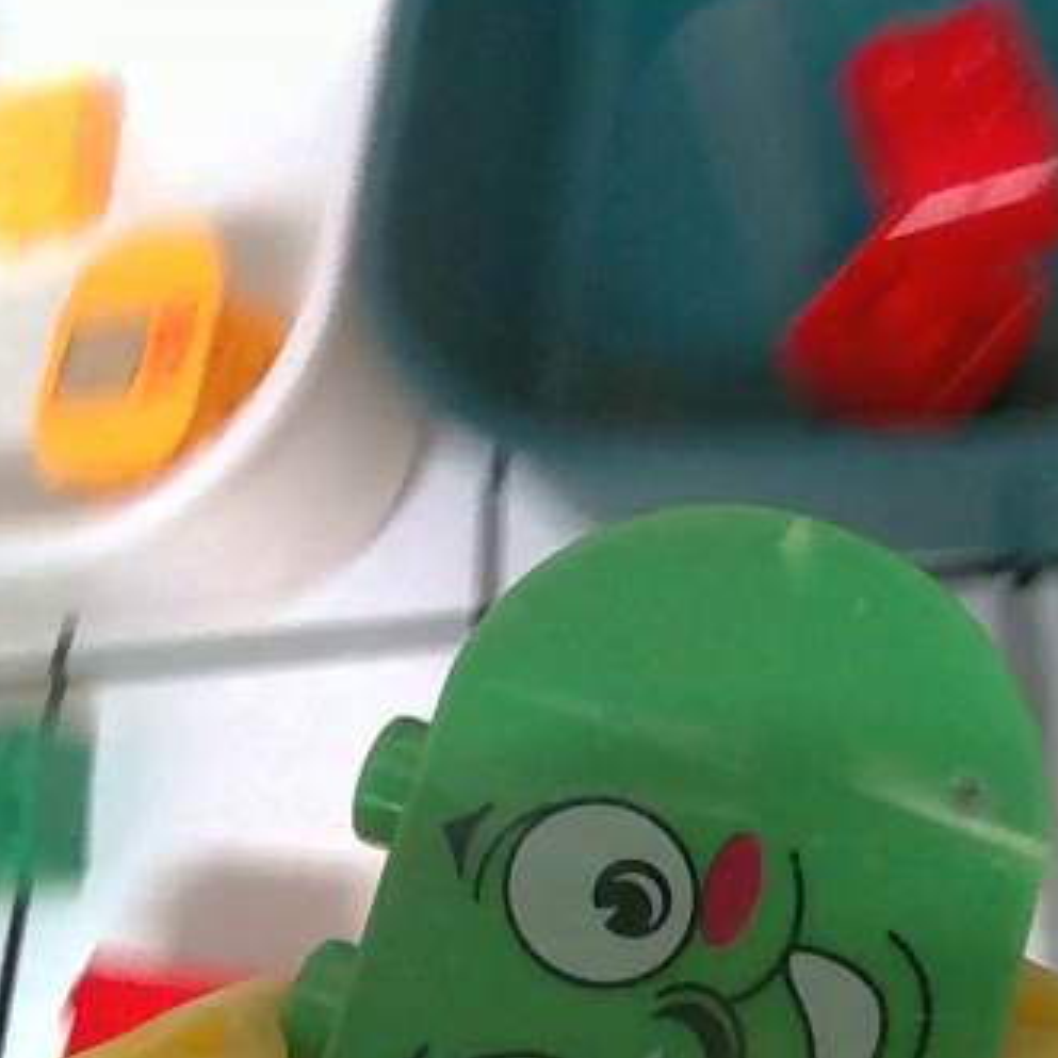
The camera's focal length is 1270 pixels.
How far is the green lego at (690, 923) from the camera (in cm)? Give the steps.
Actual size ~ 3.7 cm
Edge pixels: (369, 923), (1027, 923)
Size in the image = 1027 - 369 = 658 px
Depth = focal length * actual size / size in the image = 1270 * 3.7 / 658 = 7.1 cm
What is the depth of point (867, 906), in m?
0.07
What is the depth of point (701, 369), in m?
0.26
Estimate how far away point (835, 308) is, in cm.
23.0
